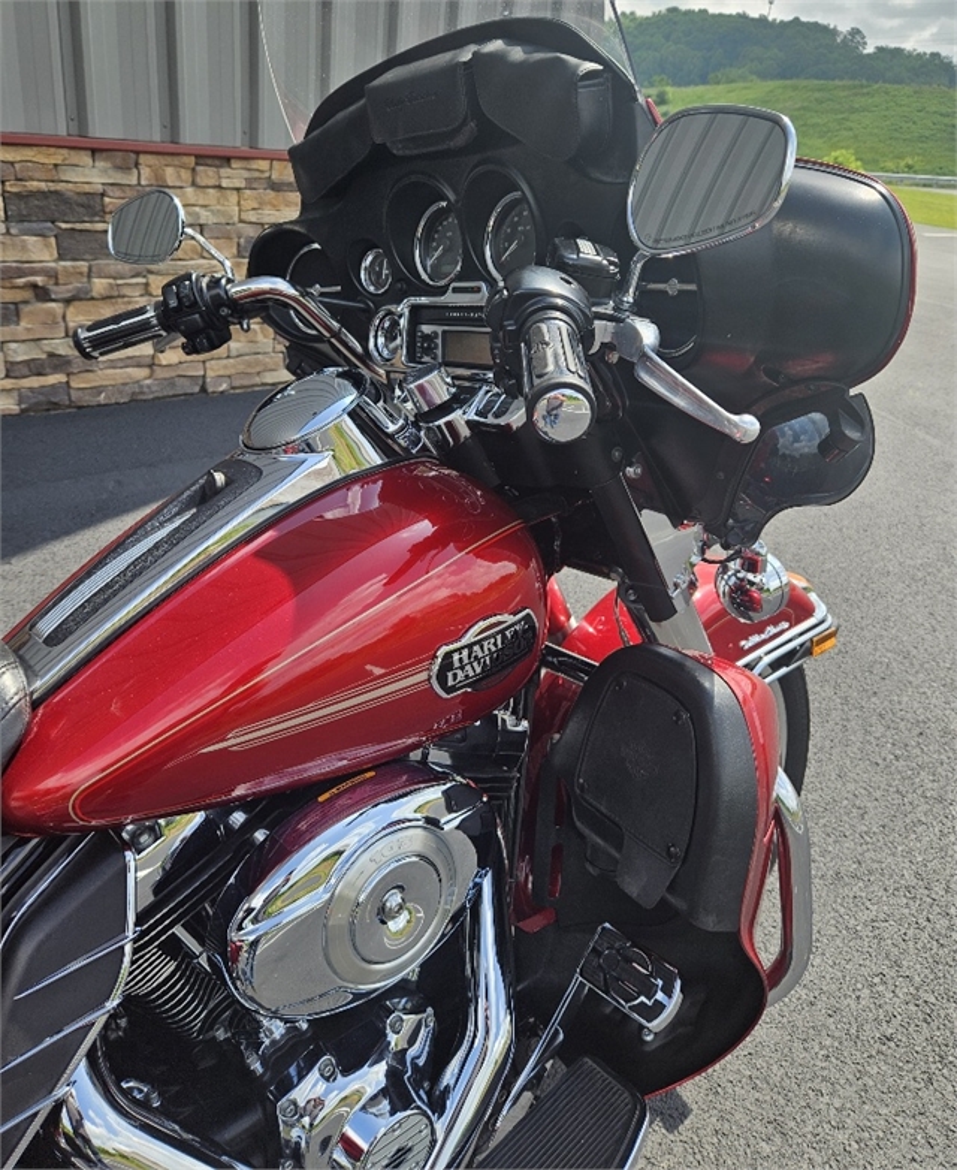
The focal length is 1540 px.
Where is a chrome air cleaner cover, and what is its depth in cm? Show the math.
Location: (353, 890)
Opposite edges: (239, 995), (470, 786)
Size in pixels = √((470 - 239)² + (995 - 786)²) = 312 px
Physical size ≈ 23.0 cm
Depth = focal length × physical size / size in pixels = 1540 × 23.0 / 312 = 113.5 cm
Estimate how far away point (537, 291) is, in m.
1.06
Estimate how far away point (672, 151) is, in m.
1.06
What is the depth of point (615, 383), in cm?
122.5
